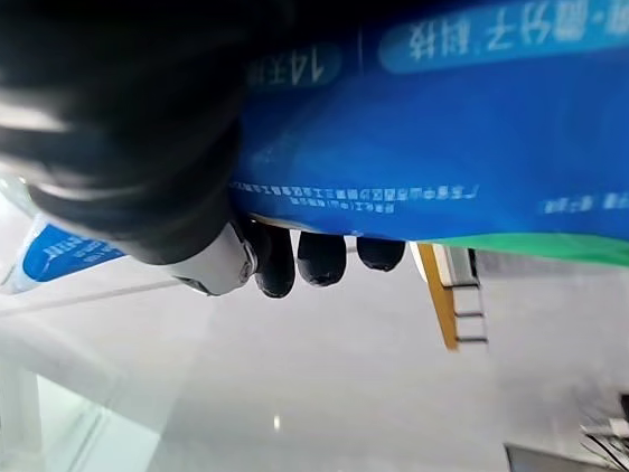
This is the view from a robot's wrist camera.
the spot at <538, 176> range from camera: 77 mm
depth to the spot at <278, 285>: 143 mm
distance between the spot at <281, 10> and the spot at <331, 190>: 40 mm
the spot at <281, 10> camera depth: 68 mm
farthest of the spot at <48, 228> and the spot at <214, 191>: the spot at <48, 228>
